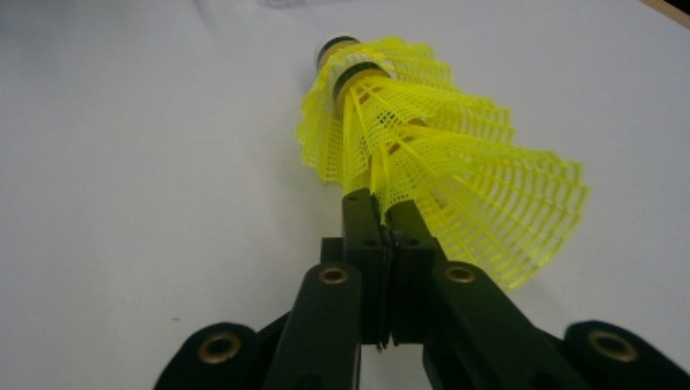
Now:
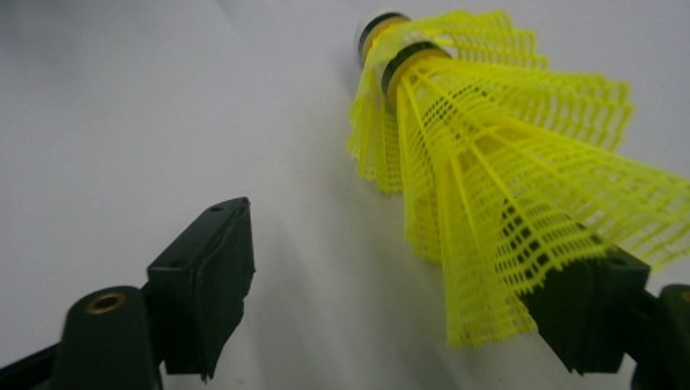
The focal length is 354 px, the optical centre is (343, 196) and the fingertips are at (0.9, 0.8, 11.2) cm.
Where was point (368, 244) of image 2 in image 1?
[304, 219]
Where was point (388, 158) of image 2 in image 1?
[329, 154]
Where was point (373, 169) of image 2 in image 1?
[315, 160]
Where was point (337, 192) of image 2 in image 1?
[282, 174]
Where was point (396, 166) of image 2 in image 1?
[335, 162]
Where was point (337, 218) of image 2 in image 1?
[280, 196]
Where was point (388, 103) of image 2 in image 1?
[336, 109]
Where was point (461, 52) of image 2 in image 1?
[399, 76]
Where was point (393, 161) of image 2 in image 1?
[333, 157]
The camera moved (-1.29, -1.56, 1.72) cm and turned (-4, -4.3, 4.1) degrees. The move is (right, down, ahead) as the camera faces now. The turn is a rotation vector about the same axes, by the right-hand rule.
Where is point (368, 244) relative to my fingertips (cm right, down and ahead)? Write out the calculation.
Match in image 1: (304, 219)
Lens distortion: small
Corrected for the turn = (304, 219) rotated by (4, 4.3, -4.1) degrees = (332, 196)
Disparity in y = 196 - 244 = -48 px
Pixels from centre = 196 - 196 = 0 px
Depth = (focal length * move down - pixels from centre * move ahead) / disparity = (354 * (-1.56) - 0 * 1.72) / (-48) = (-552.24 - 0) / (-48) = -552.24 / (-48) = 11.5 cm
Right of the camera = (x - centre x) * depth / focal length = (368 - 343) * 11.5 / 354 = 0.8 cm
Down from the camera = (y - centre y) * depth / focal length = (244 - 196) * 11.5 / 354 = 1.6 cm
Offset = (right, down, depth) - fingertips = (0.8, 1.6, 11.5) - (0.9, 0.8, 11.2) = (-0.1, 0.8, 0.3) cm
If I closed now, would that point be between the fingertips? yes
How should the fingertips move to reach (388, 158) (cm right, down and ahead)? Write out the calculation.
Match in image 1: (329, 154)
Lens distortion: small
Corrected for the turn = (329, 154) rotated by (4, 4.3, -4.1) degrees = (352, 129)
Disparity in x = 352 - 388 = -36 px
Pixels from centre = 352 - 343 = 9 px
Depth = (focal length * move right - pixels from centre * move ahead) / disparity = (354 * (-1.29) - 9 * 1.72) / (-36) = (-456.66 - 15.48) / (-36) = -472.14 / (-36) = 13.1 cm
Right of the camera = (x - centre x) * depth / focal length = (388 - 343) * 13.1 / 354 = 1.7 cm
Down from the camera = (y - centre y) * depth / focal length = (158 - 196) * 13.1 / 354 = -1.4 cm
Offset = (right, down, depth) - fingertips = (1.7, -1.4, 13.1) - (0.9, 0.8, 11.2) = (0.8, -2.2, 1.9) cm
If I closed now, would that point be between the fingertips? no
